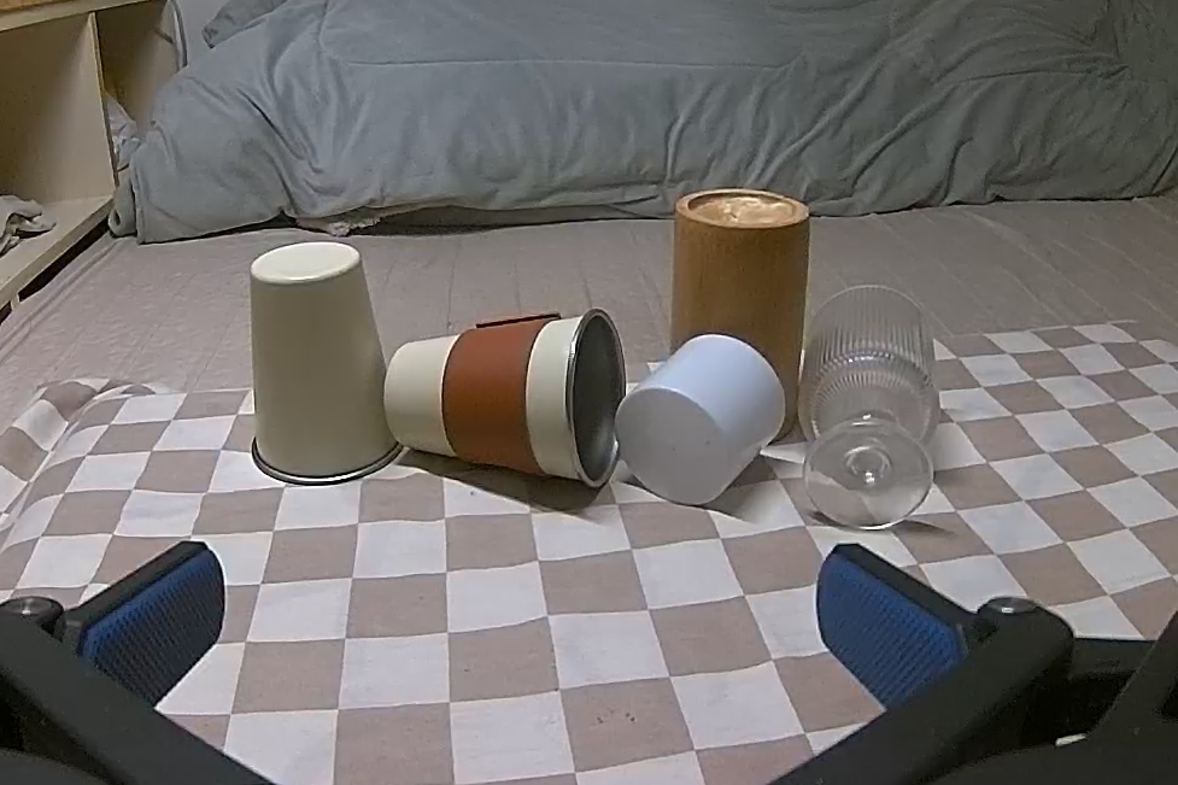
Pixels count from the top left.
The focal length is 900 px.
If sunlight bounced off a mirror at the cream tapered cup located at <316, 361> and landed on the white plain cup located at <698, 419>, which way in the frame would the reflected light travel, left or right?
right
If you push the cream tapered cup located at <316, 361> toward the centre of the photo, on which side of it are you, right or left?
left
